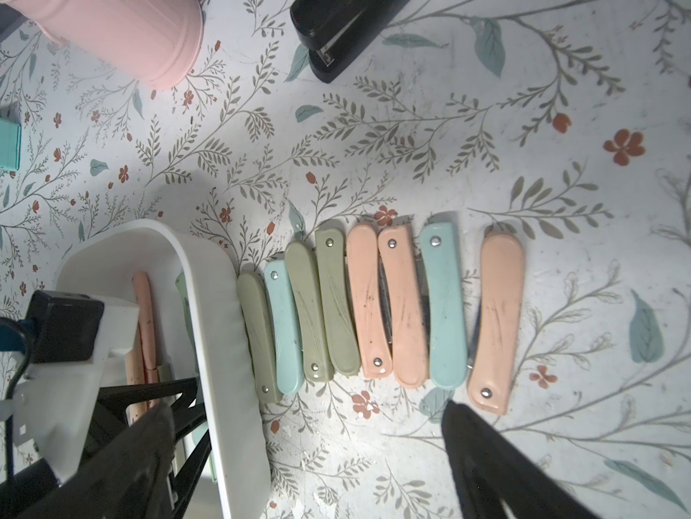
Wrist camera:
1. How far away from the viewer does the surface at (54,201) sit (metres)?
Approximately 0.32 m.
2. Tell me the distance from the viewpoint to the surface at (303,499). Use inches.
Approximately 9 in.
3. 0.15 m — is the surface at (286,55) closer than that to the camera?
No.
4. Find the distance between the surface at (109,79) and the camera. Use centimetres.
Approximately 29 cm.
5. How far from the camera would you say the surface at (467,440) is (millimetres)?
Approximately 88 mm.
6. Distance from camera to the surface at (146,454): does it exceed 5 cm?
Yes.
